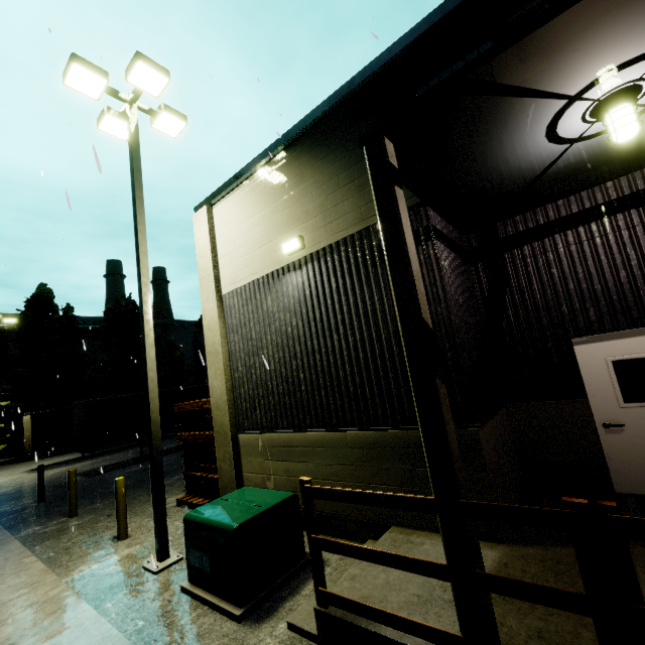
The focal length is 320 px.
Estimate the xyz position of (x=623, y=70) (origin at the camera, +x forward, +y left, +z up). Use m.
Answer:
(3.01, -2.81, 2.36)

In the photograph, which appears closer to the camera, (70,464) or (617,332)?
(617,332)

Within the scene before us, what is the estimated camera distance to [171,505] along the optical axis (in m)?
9.23

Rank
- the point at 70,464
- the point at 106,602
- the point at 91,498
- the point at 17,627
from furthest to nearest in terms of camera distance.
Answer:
the point at 70,464 > the point at 91,498 > the point at 106,602 > the point at 17,627

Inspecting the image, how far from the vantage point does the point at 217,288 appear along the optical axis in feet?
27.2

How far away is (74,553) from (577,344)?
431 inches

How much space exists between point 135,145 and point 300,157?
152 inches

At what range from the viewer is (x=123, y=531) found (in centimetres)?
736

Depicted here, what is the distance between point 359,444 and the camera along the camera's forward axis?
18.6 feet

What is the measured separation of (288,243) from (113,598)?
6.77 m

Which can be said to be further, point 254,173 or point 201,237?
point 201,237

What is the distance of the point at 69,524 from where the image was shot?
9.01 m

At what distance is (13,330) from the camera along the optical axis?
37.5m

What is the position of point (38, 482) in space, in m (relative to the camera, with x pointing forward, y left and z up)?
(12.02, 10.57, -5.95)

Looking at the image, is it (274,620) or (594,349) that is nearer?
(274,620)

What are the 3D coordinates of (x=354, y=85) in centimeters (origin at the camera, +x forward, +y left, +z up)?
(582, -57, 429)

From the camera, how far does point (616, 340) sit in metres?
5.19

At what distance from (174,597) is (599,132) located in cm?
862

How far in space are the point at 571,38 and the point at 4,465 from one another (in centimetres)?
3834

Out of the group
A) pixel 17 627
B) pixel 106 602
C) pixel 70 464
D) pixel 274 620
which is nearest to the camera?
pixel 274 620

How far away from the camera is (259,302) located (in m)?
7.45

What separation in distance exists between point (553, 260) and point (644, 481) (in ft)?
12.1

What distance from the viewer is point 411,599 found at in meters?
3.54
